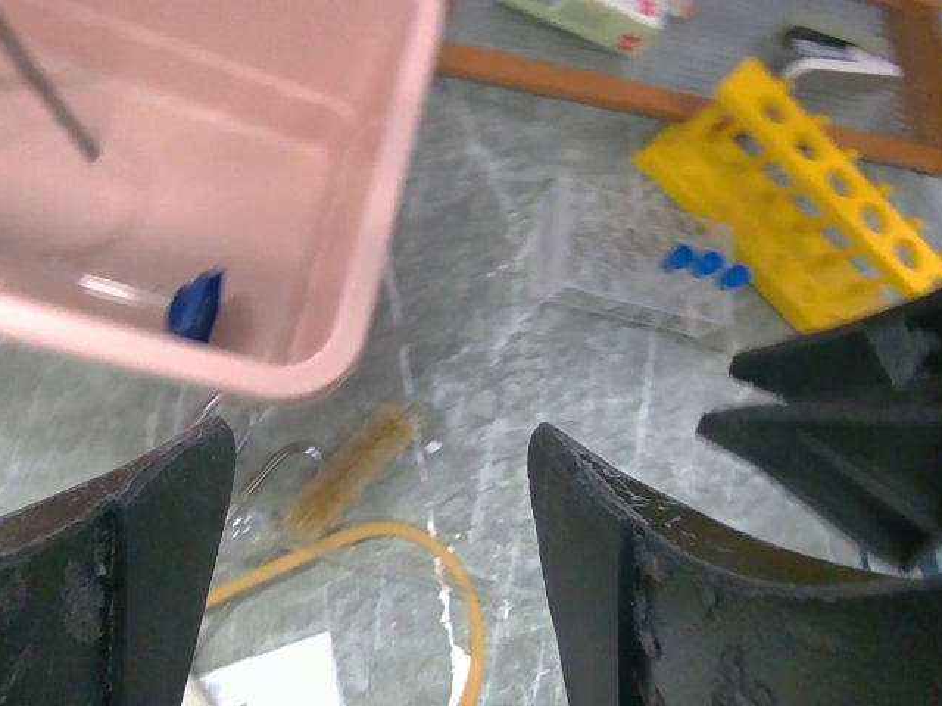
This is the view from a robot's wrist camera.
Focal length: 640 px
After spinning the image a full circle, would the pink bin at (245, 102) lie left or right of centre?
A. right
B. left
B.
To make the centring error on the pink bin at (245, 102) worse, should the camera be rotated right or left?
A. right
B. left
A.
